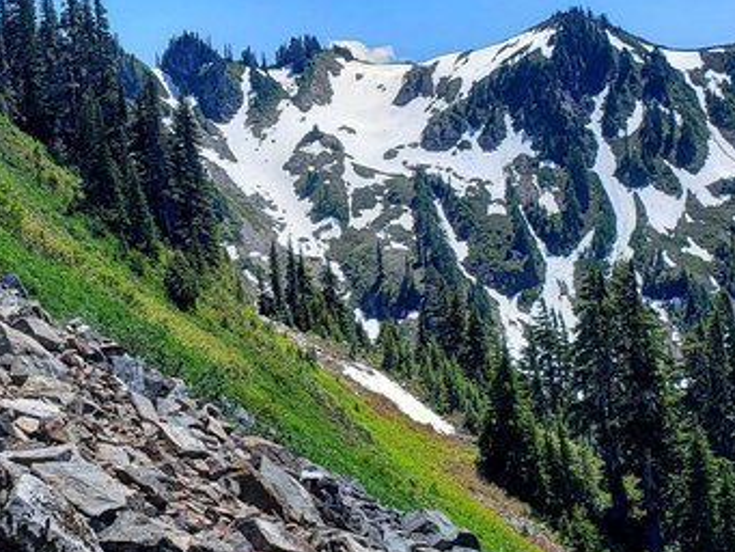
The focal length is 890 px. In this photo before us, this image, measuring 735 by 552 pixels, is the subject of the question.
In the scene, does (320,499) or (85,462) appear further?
(320,499)

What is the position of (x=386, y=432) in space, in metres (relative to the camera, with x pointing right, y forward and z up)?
(0.88, 49.13, -8.40)

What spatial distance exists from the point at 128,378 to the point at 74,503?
709 cm

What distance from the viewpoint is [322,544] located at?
502 inches

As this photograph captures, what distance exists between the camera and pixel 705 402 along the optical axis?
75.4 metres

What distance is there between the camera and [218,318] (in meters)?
48.6

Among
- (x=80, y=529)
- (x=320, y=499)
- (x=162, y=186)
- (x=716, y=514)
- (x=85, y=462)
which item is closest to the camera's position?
(x=80, y=529)

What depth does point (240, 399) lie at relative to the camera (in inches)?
1023

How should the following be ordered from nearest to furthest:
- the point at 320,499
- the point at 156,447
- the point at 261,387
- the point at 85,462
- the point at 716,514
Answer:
the point at 85,462 < the point at 156,447 < the point at 320,499 < the point at 261,387 < the point at 716,514

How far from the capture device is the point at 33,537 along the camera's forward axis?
775cm

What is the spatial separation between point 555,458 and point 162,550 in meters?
54.3

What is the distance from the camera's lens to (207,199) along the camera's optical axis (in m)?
78.3

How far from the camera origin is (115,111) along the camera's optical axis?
240 ft

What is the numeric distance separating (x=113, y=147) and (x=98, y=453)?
59692 millimetres

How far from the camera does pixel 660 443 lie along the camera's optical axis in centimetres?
6065

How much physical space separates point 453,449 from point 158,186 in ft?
107

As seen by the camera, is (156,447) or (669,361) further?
(669,361)

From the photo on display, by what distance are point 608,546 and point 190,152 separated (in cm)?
4614

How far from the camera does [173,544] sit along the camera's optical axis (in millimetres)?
8897

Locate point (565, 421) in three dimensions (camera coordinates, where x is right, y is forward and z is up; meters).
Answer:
(16.37, 78.57, -12.18)

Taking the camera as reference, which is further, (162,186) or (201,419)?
(162,186)

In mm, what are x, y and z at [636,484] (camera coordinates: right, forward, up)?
(19103, 68060, -14921)

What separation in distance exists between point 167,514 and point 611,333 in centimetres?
5439
